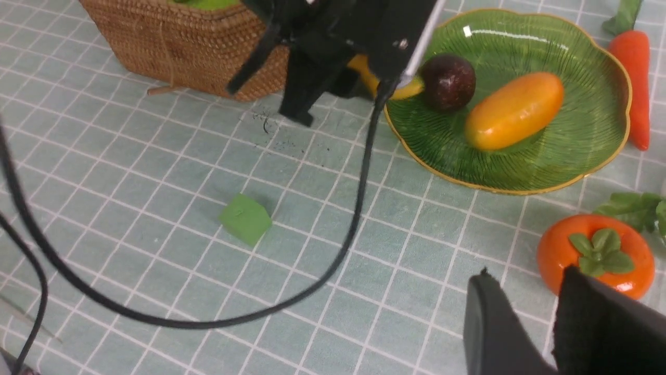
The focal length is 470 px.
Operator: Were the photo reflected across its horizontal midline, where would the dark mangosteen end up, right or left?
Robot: Right
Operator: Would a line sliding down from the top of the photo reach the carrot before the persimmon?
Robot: Yes
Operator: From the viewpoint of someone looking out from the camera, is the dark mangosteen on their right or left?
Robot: Right
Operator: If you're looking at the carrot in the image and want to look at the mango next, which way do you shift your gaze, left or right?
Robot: Left
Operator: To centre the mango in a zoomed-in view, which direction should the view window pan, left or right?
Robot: Right
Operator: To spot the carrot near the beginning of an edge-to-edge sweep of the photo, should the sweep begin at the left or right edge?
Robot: Right
